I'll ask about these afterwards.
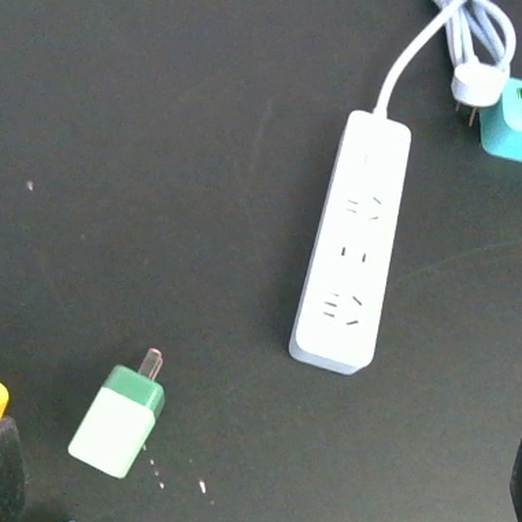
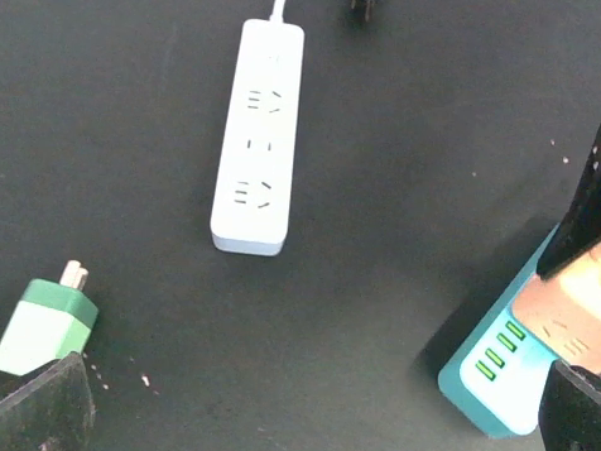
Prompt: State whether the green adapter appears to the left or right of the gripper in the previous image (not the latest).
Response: Left

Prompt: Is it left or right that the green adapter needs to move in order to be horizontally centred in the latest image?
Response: Right

